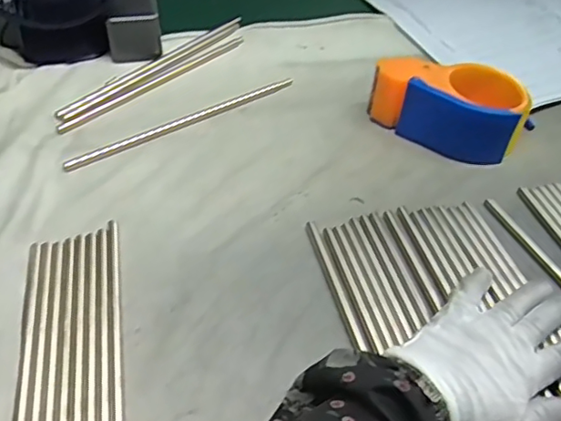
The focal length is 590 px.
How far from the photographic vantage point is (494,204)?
1.640 ft

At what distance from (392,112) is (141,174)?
0.236m

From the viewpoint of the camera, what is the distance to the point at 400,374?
0.316m

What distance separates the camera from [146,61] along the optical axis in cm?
63.1

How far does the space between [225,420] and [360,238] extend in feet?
0.582

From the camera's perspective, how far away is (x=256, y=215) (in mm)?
485

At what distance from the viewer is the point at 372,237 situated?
471mm

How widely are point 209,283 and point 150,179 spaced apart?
0.121m

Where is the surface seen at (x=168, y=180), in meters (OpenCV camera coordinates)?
(-0.096, -0.025, 0.508)

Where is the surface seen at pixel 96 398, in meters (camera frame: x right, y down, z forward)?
(-0.114, 0.117, 0.373)

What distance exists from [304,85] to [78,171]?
243 millimetres

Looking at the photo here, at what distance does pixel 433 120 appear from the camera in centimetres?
53.6

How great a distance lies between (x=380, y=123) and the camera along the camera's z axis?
57.1cm

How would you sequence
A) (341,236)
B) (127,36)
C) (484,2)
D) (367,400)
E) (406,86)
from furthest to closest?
(484,2)
(127,36)
(406,86)
(341,236)
(367,400)

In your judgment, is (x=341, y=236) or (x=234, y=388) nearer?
(x=234, y=388)

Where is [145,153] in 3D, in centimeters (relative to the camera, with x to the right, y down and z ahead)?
(-11.9, -5.0, 52.9)

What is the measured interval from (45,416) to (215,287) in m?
0.137

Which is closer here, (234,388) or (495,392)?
(495,392)

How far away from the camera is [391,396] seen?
30.4cm

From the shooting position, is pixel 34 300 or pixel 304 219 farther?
pixel 304 219

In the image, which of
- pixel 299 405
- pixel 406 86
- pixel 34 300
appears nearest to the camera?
pixel 299 405

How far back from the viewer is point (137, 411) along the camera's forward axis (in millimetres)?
369

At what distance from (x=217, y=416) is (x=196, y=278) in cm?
10.8
